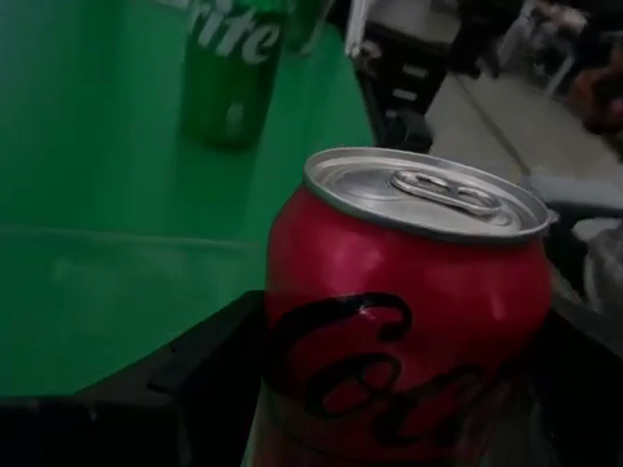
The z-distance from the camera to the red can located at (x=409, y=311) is 3 inches.
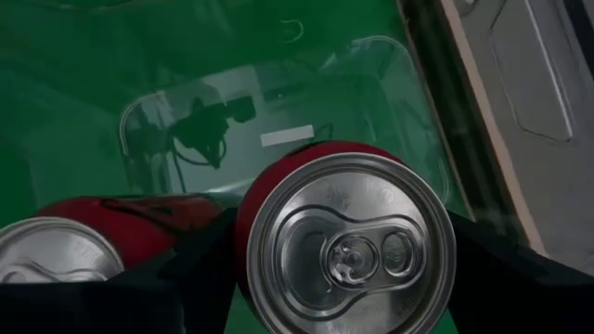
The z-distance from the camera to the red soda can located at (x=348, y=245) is 3 inches.
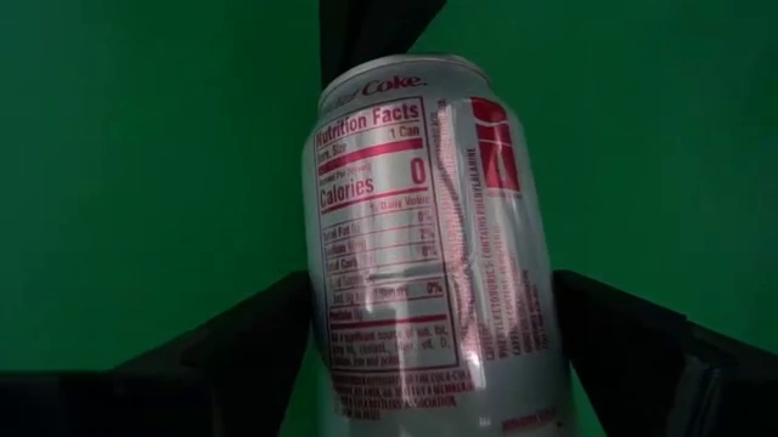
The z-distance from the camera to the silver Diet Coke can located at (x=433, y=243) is 3 inches.
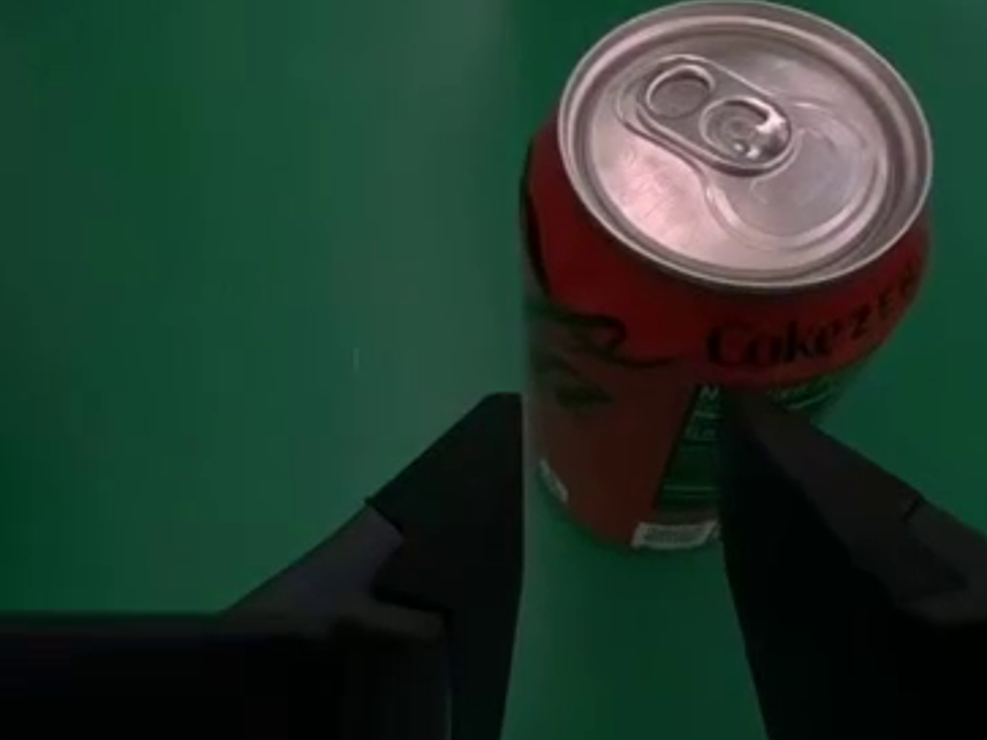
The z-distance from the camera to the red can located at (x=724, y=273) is 5 inches.
